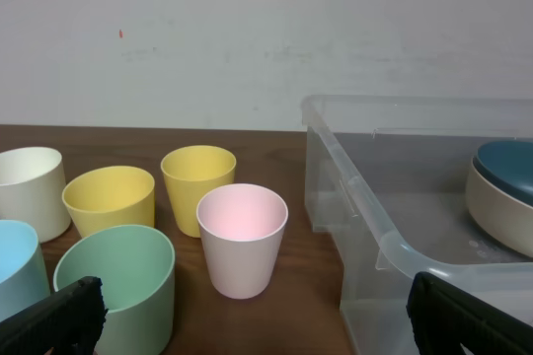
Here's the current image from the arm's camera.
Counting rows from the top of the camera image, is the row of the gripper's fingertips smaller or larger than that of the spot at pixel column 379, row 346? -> Smaller
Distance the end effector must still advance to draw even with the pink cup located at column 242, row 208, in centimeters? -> 18.9 cm
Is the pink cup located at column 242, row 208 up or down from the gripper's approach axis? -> Down
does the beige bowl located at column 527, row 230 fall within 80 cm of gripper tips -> Yes
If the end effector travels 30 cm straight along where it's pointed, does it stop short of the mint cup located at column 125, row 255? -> No
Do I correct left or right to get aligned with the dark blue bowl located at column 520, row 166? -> Right
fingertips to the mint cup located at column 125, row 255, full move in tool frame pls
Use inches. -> 3.8 in to the left / 3.7 in down / 5.1 in forward
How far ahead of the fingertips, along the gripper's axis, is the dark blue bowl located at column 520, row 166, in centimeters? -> 27.6 cm
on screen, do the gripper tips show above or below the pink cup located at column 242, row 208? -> Below
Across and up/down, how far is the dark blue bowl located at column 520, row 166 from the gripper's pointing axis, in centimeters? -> 32.3 cm to the right / 8.1 cm down
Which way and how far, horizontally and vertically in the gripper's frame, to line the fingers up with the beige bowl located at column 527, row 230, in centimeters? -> 26.7 cm to the right / 10.7 cm down
